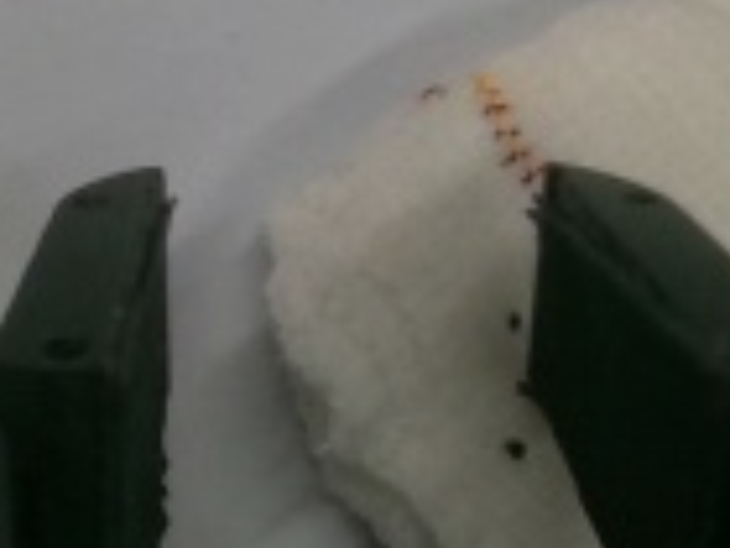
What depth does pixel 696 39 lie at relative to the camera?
0.117m

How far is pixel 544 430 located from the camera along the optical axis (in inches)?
3.82

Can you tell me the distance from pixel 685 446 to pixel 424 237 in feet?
0.109

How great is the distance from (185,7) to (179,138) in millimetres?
18

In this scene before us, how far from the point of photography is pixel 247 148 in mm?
128

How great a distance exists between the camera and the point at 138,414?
0.079 m

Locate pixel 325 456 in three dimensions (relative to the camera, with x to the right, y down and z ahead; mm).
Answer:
(-4, 17, 109)

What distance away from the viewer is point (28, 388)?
6.8cm

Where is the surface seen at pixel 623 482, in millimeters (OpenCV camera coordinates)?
(18, 14, 83)

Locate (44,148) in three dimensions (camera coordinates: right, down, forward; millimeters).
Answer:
(-35, -14, 121)

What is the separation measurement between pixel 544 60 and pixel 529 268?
0.022 meters

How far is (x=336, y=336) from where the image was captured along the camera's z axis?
9.7 centimetres

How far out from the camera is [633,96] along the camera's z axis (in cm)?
11.1

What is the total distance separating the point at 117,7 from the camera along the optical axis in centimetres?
13.0

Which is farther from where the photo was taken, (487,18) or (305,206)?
(487,18)

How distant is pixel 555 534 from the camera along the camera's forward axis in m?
0.094

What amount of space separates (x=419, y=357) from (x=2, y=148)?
0.053m

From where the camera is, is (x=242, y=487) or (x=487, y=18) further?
(x=487, y=18)

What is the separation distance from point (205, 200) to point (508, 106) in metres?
0.036
